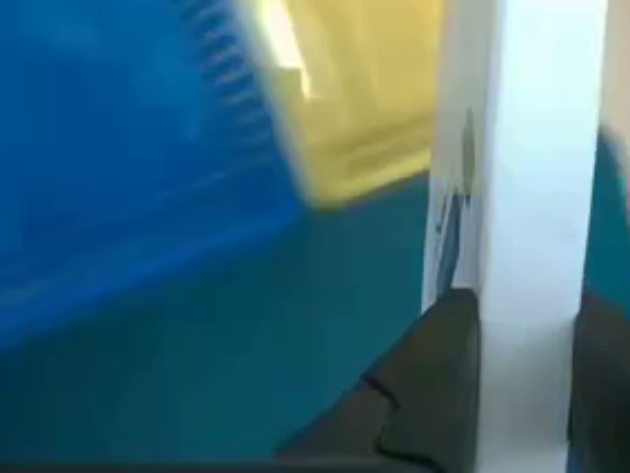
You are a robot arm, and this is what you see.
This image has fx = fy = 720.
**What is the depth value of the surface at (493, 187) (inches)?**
Roughly 3.5 in

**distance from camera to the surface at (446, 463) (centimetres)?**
Roughly 6.2 cm

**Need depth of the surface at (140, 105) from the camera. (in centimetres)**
Roughly 26.5 cm

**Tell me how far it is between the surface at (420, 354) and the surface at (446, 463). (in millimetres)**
Roughly 20 mm

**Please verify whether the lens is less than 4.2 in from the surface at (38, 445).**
No

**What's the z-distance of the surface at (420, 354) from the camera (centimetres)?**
Roughly 8.1 cm

